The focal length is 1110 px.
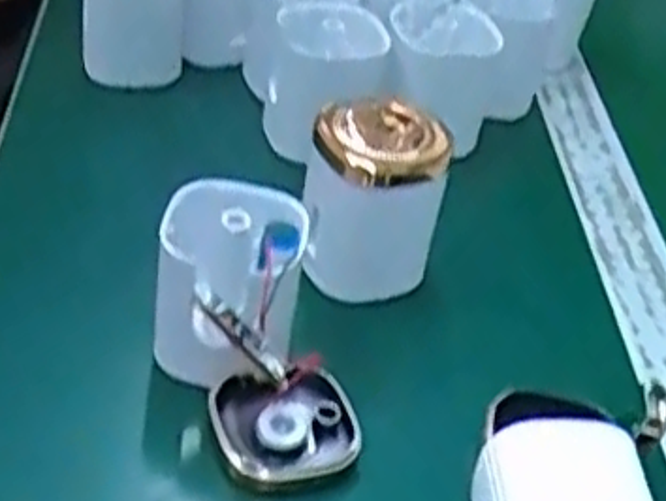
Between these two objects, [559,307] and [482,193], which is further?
[482,193]

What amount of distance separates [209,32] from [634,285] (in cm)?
26.6

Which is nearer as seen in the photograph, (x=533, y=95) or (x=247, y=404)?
(x=247, y=404)

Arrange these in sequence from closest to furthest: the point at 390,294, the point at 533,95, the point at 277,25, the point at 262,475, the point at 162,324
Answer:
the point at 262,475, the point at 162,324, the point at 390,294, the point at 277,25, the point at 533,95

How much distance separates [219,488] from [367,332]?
11.4cm

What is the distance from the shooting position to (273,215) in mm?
427

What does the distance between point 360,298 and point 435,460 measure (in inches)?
3.27

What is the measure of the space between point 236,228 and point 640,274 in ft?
0.73

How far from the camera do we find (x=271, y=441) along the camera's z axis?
1.361 feet

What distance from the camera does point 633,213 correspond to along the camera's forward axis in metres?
0.59

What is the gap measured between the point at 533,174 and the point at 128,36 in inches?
9.06

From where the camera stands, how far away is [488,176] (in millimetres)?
588

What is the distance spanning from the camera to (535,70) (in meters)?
0.63

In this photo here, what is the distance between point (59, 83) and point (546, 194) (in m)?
0.27

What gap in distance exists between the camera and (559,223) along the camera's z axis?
1.842 feet

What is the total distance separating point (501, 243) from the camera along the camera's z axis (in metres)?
0.54

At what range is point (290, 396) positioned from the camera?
431 millimetres

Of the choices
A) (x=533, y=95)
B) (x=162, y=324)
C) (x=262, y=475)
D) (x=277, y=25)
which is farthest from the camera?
(x=533, y=95)

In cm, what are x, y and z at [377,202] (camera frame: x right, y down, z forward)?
(1.8, -2.0, 46.8)

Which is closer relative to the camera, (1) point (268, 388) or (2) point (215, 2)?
(1) point (268, 388)

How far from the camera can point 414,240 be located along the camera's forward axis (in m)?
0.49

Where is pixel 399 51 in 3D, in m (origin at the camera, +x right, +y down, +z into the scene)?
(0.033, -0.098, 0.560)

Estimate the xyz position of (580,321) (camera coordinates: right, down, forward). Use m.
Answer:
(0.111, 0.032, 0.507)
